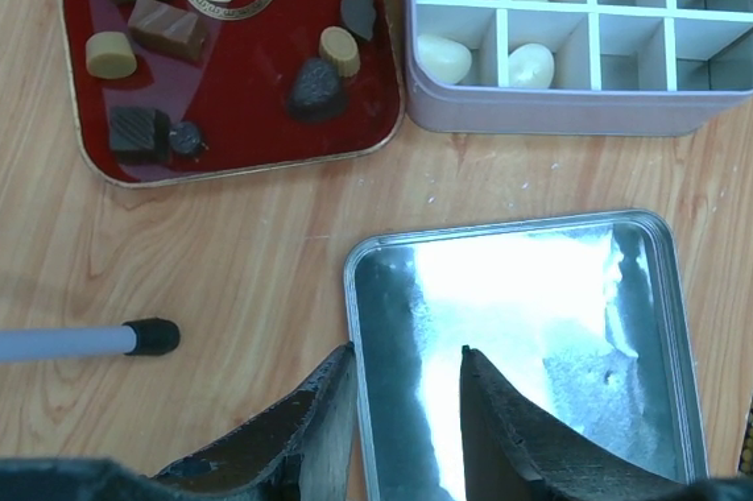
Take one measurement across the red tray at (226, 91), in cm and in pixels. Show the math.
Physical span ≈ 16.8 cm
Opposite edges: (71, 82), (390, 42)
Span in pixels = √((390 − 71)² + (82 − 42)²) = 321 px
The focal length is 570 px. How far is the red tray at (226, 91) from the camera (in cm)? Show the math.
Depth = focal length × physical span / span in pixels = 570 × 16.8 / 321 = 29.8 cm
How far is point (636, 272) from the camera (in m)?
0.326
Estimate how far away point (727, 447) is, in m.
0.326
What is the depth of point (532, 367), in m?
0.317
